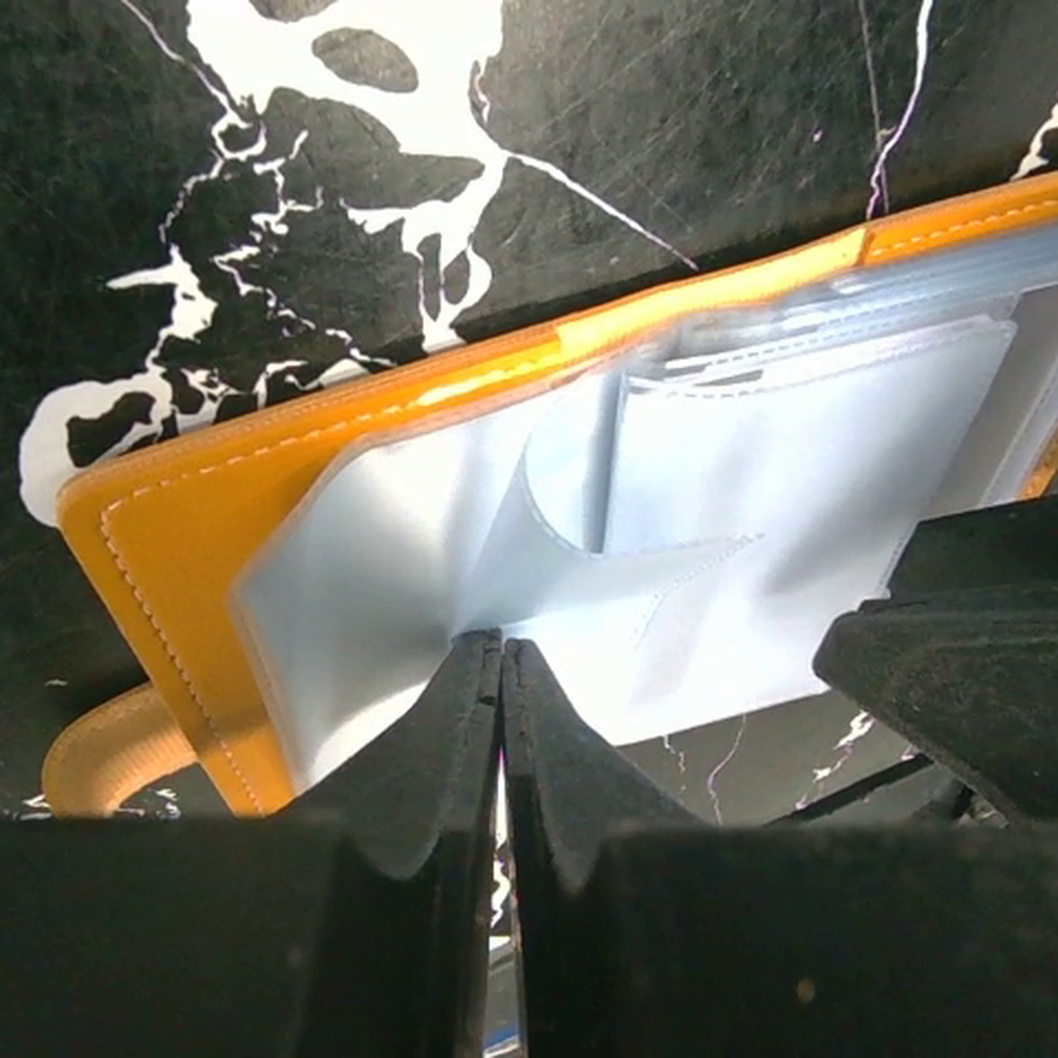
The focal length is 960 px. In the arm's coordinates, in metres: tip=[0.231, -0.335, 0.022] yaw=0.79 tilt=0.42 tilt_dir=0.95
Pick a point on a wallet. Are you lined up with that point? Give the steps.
Wallet: at (635, 483)
Going straight down, the gripper lands at: (484, 628)
Error right in the image ≈ 0.021 m
Error up in the image ≈ 0.029 m
Image right, in the arm's axes = (cos(yaw), sin(yaw)) = (cos(0.79), sin(0.79)) = (0.704, 0.710)
Image up, in the arm's axes = (-sin(yaw), cos(yaw)) = (-0.710, 0.704)
Move = error right × image right + error up × image up = 0.021 × (0.704, 0.710) + 0.029 × (-0.710, 0.704) = (-0.006, 0.035) m
New position = tip + move = (0.231, -0.335) + (-0.006, 0.035) = (0.225, -0.300) m
Distance to move = √((-0.006)² + 0.035²) = 0.036 m
Lined up (within 0.02 m)? 0.036 ≥ 0.02, so no
